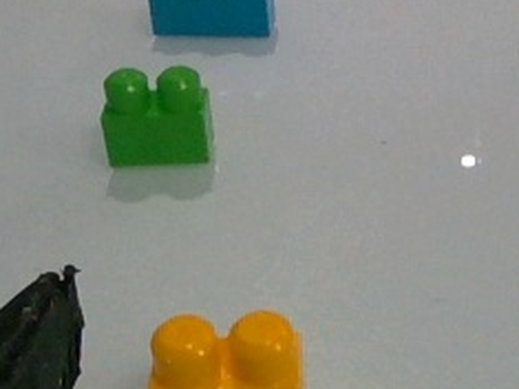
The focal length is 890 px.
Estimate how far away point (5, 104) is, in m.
0.635
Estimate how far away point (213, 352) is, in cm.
35.6
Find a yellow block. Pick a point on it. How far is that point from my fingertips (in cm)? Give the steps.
Where the fingertips would meet: pixel (410, 259), depth ~ 10.2 cm
Yellow block: pixel (230, 381), depth ~ 35.7 cm
Ahead = object depth - fingertip depth = 35.7 - 10.2 = 25.5 cm
Right of the fingertips ~ -5.1 cm
Down from the fingertips ~ 10.4 cm
Distance = sqrt(ahead**2 + right**2 + down**2) = sqrt(25.5**2 + (-5.1)**2 + 10.4**2) = 28.0 cm
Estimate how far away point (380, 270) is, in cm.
47.3
